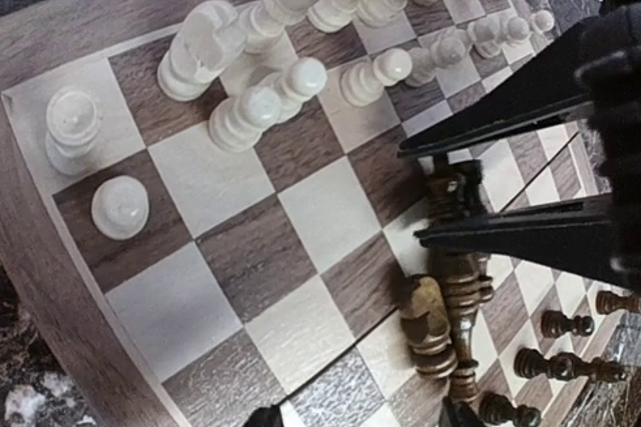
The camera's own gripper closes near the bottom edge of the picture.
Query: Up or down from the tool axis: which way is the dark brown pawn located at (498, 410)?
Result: Down.
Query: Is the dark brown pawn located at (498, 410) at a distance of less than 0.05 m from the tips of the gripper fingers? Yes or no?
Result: No.
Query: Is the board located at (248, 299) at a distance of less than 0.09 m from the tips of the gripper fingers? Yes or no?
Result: Yes.
